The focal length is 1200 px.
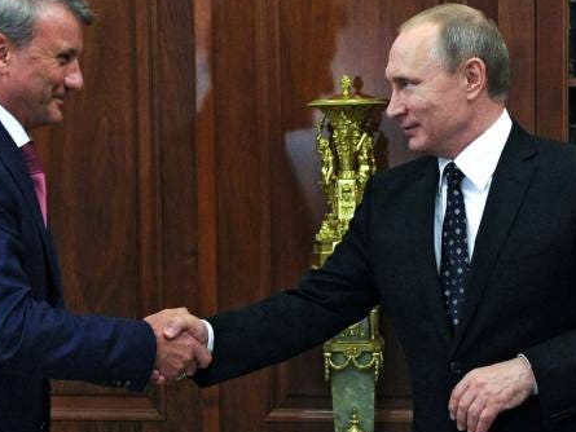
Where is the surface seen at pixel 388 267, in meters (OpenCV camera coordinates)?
(0.21, 0.10, 2.46)

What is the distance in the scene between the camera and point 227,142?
386 centimetres

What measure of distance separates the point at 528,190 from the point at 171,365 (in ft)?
2.79

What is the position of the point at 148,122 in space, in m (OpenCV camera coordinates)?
(-0.45, -0.30, 3.87)

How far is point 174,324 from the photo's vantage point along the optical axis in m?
2.64

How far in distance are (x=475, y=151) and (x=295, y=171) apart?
147 centimetres

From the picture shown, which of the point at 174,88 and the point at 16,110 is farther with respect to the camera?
the point at 174,88

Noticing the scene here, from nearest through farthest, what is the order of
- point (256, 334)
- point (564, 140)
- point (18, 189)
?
point (18, 189)
point (256, 334)
point (564, 140)

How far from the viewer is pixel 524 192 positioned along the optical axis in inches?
91.1

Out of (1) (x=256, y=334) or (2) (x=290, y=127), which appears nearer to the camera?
(1) (x=256, y=334)

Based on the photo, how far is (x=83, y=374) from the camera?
7.45ft

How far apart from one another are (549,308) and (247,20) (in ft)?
6.05

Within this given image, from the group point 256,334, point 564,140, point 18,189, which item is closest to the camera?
point 18,189

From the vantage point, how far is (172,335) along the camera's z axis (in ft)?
8.62

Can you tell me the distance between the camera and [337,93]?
380 centimetres

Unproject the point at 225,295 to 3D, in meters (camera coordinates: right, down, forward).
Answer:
(-0.20, 0.26, 3.89)

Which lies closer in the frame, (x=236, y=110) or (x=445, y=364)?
(x=445, y=364)

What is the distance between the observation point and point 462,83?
2.43 m

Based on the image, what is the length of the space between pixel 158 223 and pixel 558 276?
188 centimetres

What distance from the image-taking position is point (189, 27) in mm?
3853

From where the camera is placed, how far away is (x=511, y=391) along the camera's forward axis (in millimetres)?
2178

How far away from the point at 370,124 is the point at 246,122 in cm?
40

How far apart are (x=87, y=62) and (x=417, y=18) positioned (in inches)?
65.7
